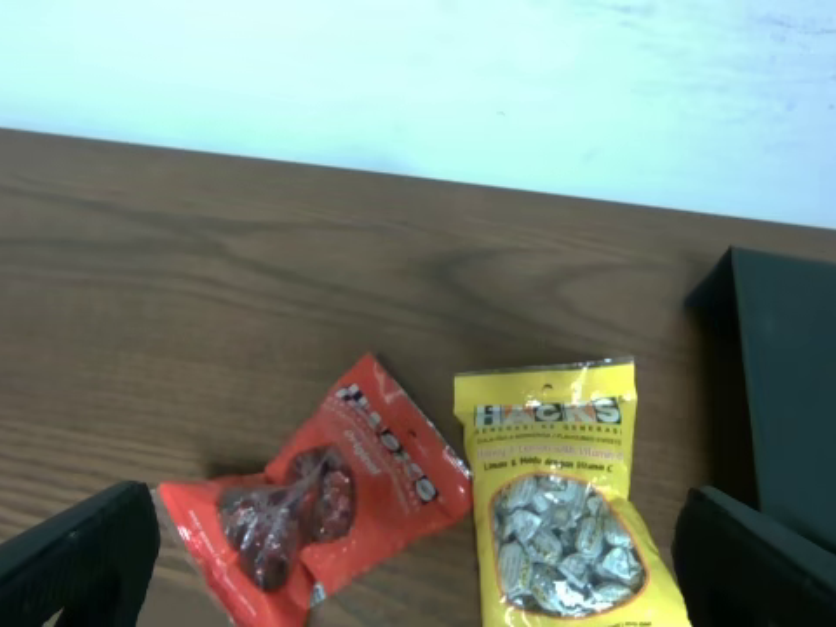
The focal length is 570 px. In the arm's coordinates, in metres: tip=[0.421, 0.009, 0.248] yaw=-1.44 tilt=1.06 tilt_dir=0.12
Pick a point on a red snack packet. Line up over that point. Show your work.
Red snack packet: at (321, 492)
Going straight down, the gripper lands: below the picture
Offset right in the picture ≈ -0.042 m
Offset up in the picture ≈ 0.068 m
Picture right, in the arm's axes = (cos(yaw), sin(yaw)) = (cos(-1.44), sin(-1.44)) = (0.130, -0.991)
Picture up, in the arm's axes = (-sin(yaw), cos(yaw)) = (0.991, 0.130)
Move = offset right · picture right + offset up · picture up = -0.042 · (0.130, -0.991) + 0.068 · (0.991, 0.130) = (0.062, 0.050) m
Target = tip + move = (0.421, 0.009) + (0.062, 0.050) = (0.483, 0.059) m
Length of the move = √(0.062² + 0.050²) = 0.080 m
Lined up before the move (within 0.02 m)? 0.080 ≥ 0.02, so no
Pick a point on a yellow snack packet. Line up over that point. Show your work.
Yellow snack packet: at (558, 497)
Going straight down, the gripper lands: below the picture
Offset right in the picture ≈ 0.091 m
Offset up in the picture ≈ 0.070 m
Picture right, in the arm's axes = (cos(yaw), sin(yaw)) = (cos(-1.44), sin(-1.44)) = (0.130, -0.991)
Picture up, in the arm's axes = (-sin(yaw), cos(yaw)) = (0.991, 0.130)
Move = offset right · picture right + offset up · picture up = 0.091 · (0.130, -0.991) + 0.070 · (0.991, 0.130) = (0.081, -0.081) m
Target = tip + move = (0.421, 0.009) + (0.081, -0.081) = (0.502, -0.072) m
Length of the move = √(0.081² + (-0.081)²) = 0.115 m
Lined up before the move (within 0.02 m)? 0.115 ≥ 0.02, so no
